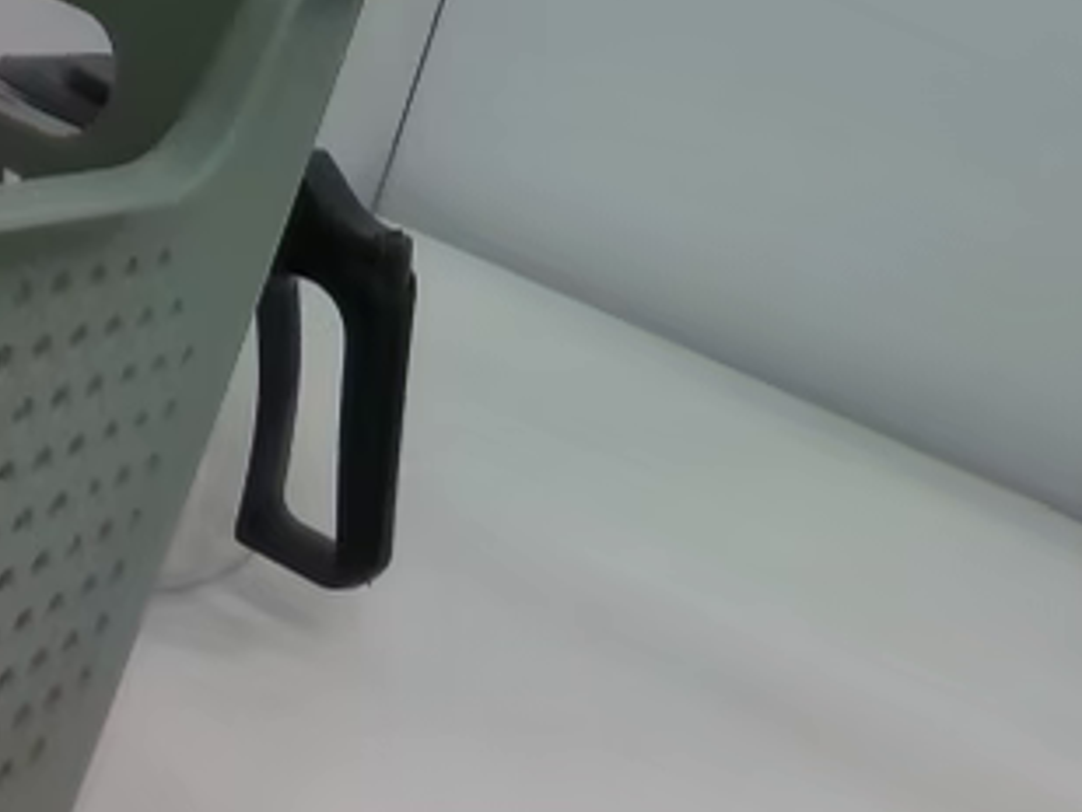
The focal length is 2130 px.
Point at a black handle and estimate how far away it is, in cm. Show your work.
Location: (341, 246)
Edge pixels: (311, 580), (347, 186)
Size in pixels = √((347 − 311)² + (580 − 186)²) = 396 px
Real size ≈ 9.9 cm
Depth = focal length × real size ÷ size in pixels = 2130 × 9.9 ÷ 396 = 53.2 cm
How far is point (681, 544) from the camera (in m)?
0.700
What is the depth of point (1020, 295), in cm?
89.2
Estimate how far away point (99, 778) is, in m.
0.448
